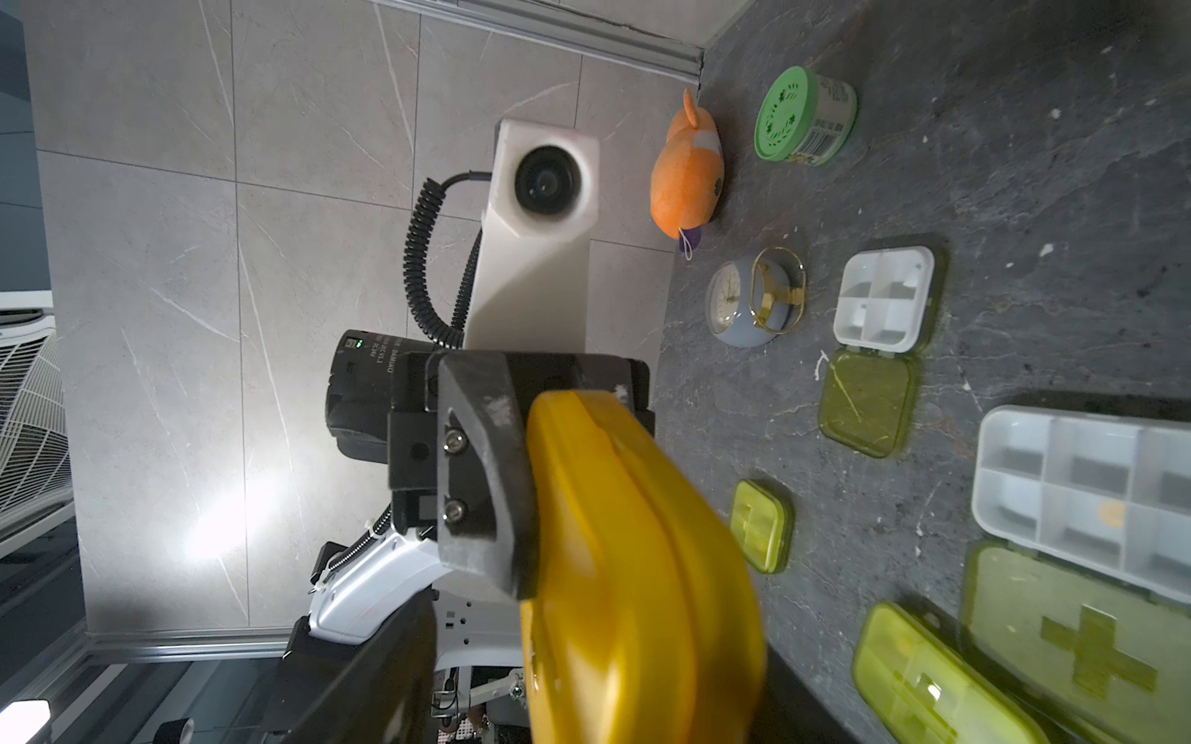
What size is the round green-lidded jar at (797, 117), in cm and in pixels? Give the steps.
Real size ≈ 7.9 cm
Edges: (762, 105), (847, 136)
Apparent size = √((847 - 762)² + (136 - 105)²) = 90 px
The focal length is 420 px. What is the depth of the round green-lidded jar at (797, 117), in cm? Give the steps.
Distance = focal length · real size / apparent size = 420 · 7.9 / 90 = 36.9 cm
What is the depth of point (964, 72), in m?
0.275
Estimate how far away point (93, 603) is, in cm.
68.7
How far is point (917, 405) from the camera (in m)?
0.289
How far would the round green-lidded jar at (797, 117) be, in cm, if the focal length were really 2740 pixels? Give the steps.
Distance = focal length · real size / apparent size = 2740 · 7.9 / 90 = 240.5 cm
